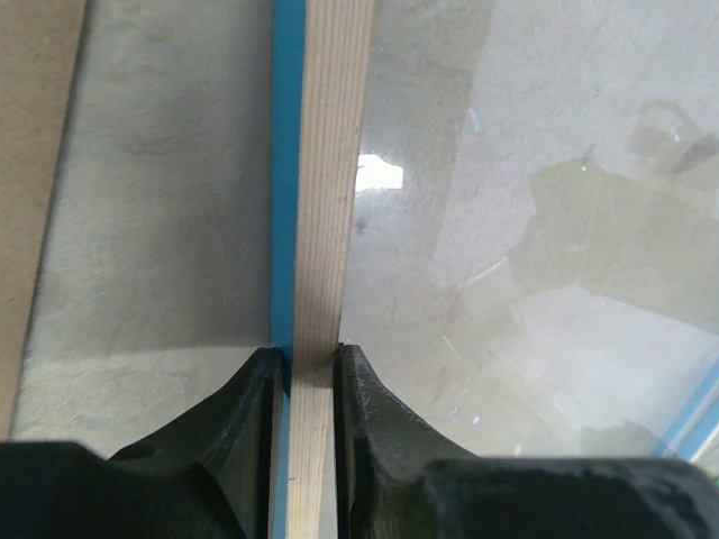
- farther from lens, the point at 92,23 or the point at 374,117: the point at 374,117
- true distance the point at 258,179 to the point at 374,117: 35 mm
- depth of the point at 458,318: 191 mm
